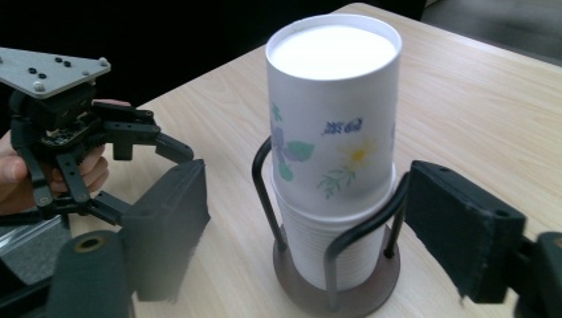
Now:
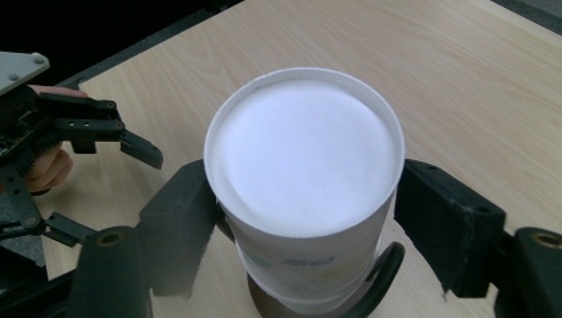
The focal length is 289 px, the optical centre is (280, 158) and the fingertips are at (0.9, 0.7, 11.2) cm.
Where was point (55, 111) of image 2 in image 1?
[104, 116]
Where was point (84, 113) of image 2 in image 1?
[127, 119]
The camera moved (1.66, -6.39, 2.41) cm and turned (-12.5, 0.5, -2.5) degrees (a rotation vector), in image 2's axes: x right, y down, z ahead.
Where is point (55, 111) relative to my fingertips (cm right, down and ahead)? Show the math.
Same point in image 1: (104, 116)
Lens distortion: small
Corrected for the turn = (104, 116) rotated by (12.5, -0.5, 2.5) degrees = (93, 39)
Parallax in y = 39 - 111 = -72 px
Pixels from centre = 39 - 158 = -119 px
Depth = (focal length * move down - pixels from centre * move ahead) / parallax = (289 * (-6.39) - (-119) * 2.41) / (-72) = (-1846.71 - (-286.79)) / (-72) = -1559.92 / (-72) = 21.7 cm
Right of the camera ~ -17.1 cm
Down from the camera ~ -3.5 cm
Offset = (right, down, depth) - fingertips = (-17.1, -3.5, 21.7) - (0.9, 0.7, 11.2) = (-18.0, -4.2, 10.5) cm
Would the fingertips close on that exact spot? no
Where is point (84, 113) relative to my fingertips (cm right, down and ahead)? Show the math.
Same point in image 1: (127, 119)
Lens distortion: small
Corrected for the turn = (127, 119) rotated by (12.5, -0.5, 2.5) degrees = (118, 44)
Parallax in y = 44 - 113 = -69 px
Pixels from centre = 44 - 158 = -114 px
Depth = (focal length * move down - pixels from centre * move ahead) / parallax = (289 * (-6.39) - (-114) * 2.41) / (-69) = (-1846.71 - (-274.74)) / (-69) = -1571.97 / (-69) = 22.8 cm
Right of the camera ~ -15.6 cm
Down from the camera ~ -3.6 cm
Offset = (right, down, depth) - fingertips = (-15.6, -3.6, 22.8) - (0.9, 0.7, 11.2) = (-16.5, -4.3, 11.6) cm
Would the fingertips close on that exact spot? no
